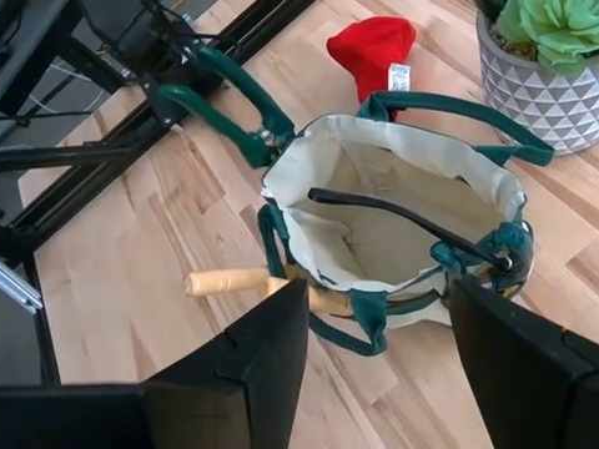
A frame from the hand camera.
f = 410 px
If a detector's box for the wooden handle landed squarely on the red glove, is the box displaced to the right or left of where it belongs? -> right
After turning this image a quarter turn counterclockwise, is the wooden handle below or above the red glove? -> below
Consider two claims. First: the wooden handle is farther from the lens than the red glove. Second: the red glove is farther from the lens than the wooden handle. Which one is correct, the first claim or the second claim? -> the second claim
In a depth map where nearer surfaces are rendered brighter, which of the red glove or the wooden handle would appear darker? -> the red glove
